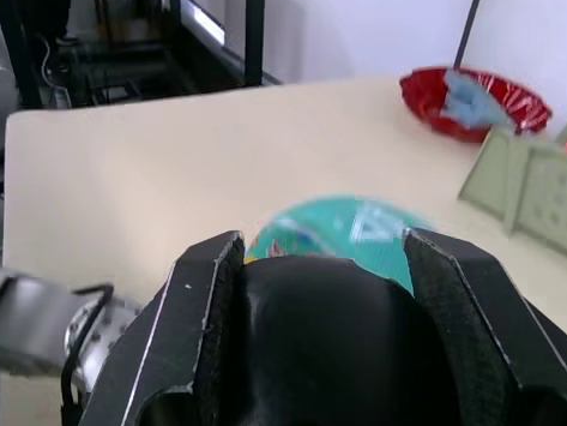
excess range of pixel (96, 201) relative to the black handle at (332, 375):
47.9cm
depth reading for pixel (454, 313):
7.2cm
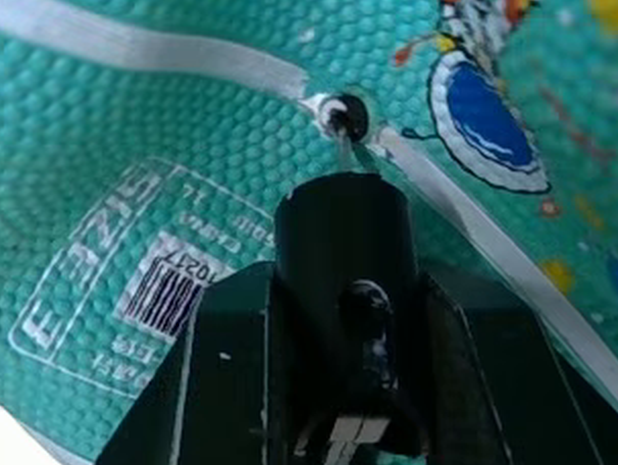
depth reading for pixel (211, 249):
10.3cm
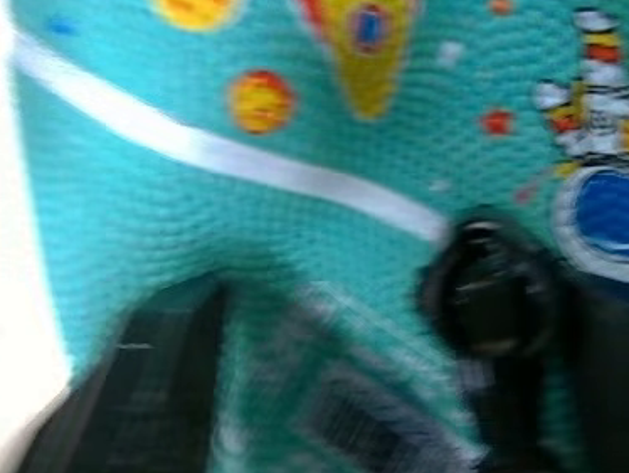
depth reading for pixel (274, 228):
10.2cm
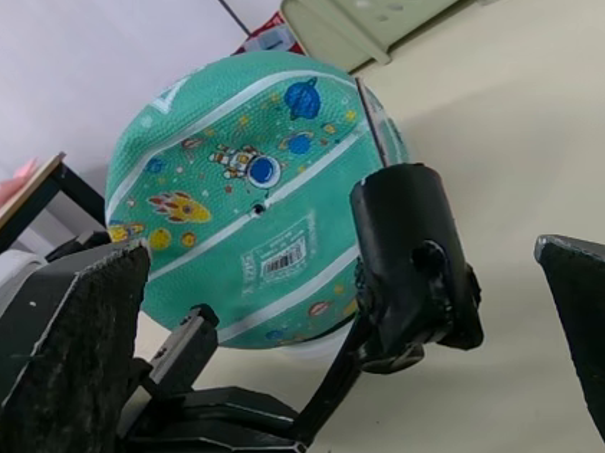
depth reading for pixel (439, 6):
51.4cm
